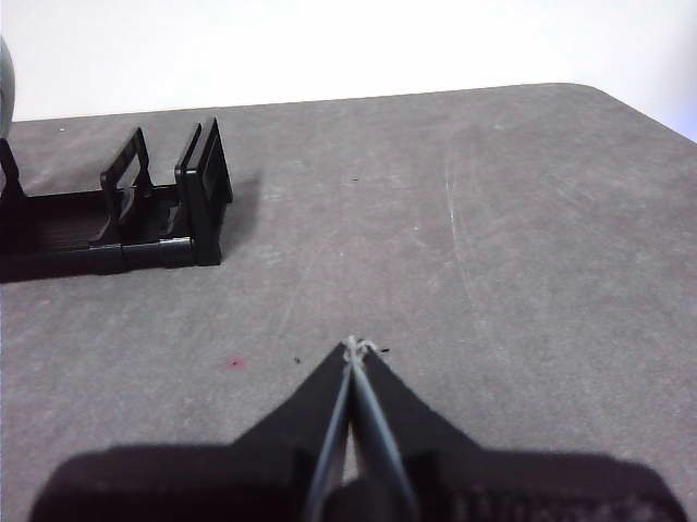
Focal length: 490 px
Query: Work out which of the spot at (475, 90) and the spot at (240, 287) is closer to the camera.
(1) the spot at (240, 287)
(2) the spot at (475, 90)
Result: (1) the spot at (240, 287)
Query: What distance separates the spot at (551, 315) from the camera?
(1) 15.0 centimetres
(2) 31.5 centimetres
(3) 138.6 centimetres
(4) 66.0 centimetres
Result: (2) 31.5 centimetres
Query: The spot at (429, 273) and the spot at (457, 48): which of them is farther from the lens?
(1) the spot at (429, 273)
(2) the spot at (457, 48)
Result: (2) the spot at (457, 48)
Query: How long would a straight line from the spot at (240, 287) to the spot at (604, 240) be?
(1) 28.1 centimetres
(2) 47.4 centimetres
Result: (1) 28.1 centimetres
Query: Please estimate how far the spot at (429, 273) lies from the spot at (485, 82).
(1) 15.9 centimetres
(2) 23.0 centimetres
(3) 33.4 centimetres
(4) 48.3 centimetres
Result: (4) 48.3 centimetres
